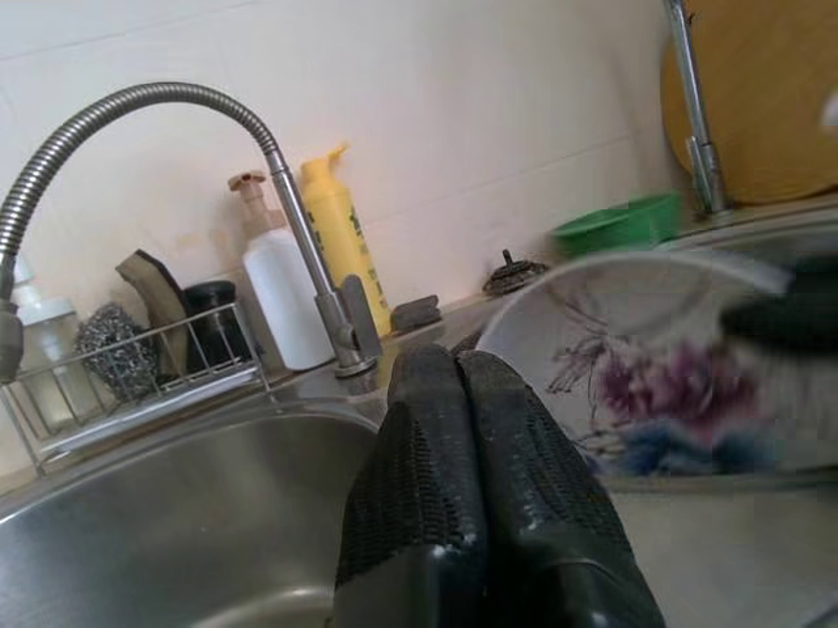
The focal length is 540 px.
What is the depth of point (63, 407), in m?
0.425
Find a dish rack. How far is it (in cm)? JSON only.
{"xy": [56, 428], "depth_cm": 42.3}
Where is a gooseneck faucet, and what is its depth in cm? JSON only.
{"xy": [345, 313], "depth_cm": 42.0}
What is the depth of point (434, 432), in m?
0.066
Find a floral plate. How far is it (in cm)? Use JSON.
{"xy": [616, 339], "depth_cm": 26.2}
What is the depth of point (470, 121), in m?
0.591
